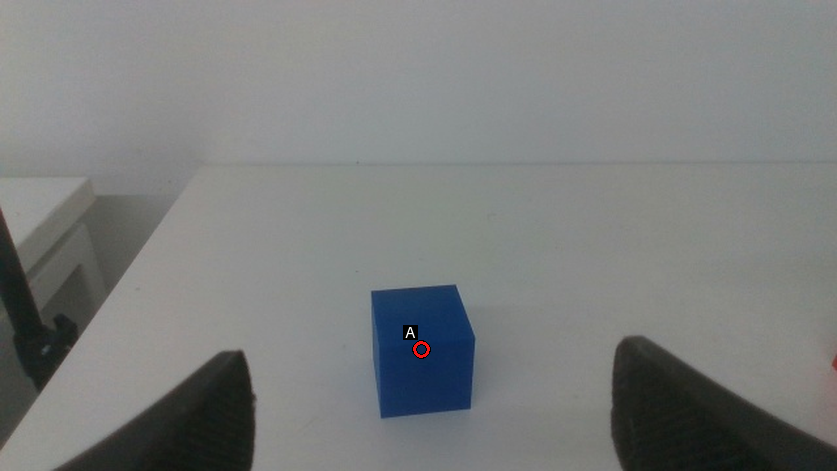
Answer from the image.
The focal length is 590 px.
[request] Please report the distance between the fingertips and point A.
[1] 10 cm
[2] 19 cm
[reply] 2
